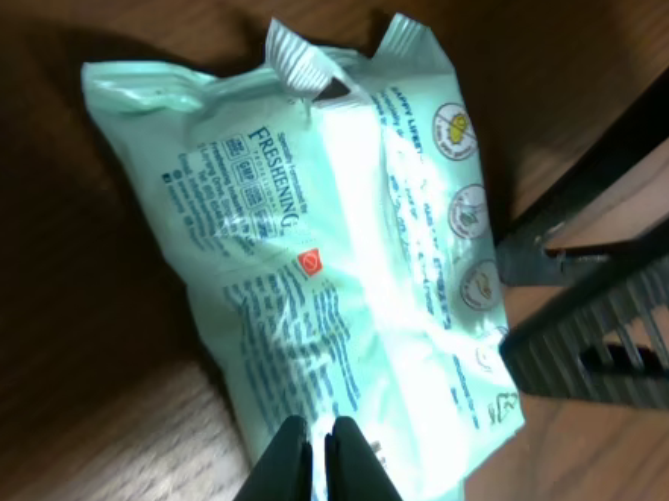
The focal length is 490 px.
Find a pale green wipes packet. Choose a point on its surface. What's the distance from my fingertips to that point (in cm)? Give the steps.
Where the fingertips would meet: pixel (308, 444), depth ≈ 9.5 cm
Pale green wipes packet: pixel (313, 198), depth ≈ 10.0 cm
Forward = object depth − fingertip depth = 10.0 − 9.5 = 0.5 cm
Right of the fingertips ≈ 0.1 cm
Down from the fingertips ≈ -4.8 cm
Distance = √(forward² + right² + down²) = √(0.5² + 0.1² + (-4.8)²) = 4.8 cm
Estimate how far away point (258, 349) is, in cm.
10.5
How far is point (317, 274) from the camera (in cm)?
10.5
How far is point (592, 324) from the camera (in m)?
0.098
